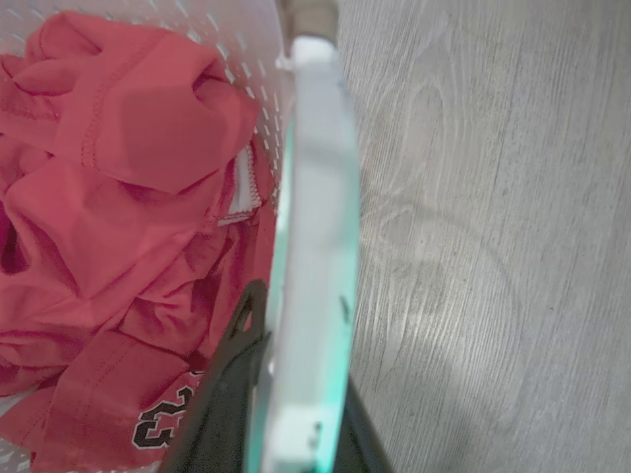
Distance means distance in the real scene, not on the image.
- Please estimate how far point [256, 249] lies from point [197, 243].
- 1.4in
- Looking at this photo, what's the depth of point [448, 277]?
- 12.0in
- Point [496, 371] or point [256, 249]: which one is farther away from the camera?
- point [496, 371]
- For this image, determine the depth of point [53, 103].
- 5.6in
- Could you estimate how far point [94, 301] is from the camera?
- 6.4in
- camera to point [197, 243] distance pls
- 7.1in
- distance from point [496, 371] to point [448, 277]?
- 3.8in
